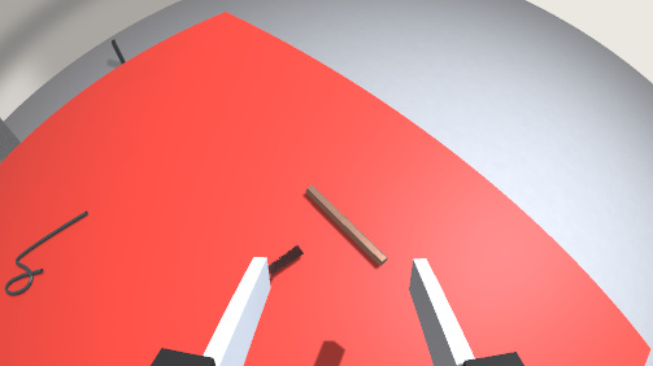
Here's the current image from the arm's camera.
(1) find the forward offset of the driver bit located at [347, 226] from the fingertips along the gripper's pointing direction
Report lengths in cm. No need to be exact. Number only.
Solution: 8
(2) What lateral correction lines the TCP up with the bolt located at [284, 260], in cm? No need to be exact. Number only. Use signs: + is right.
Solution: -4
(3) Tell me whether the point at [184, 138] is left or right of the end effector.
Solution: left
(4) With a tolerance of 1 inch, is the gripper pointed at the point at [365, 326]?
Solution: No.
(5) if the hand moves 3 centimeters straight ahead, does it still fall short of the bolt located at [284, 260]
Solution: Yes.
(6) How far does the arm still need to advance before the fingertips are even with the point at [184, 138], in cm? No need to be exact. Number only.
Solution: 16
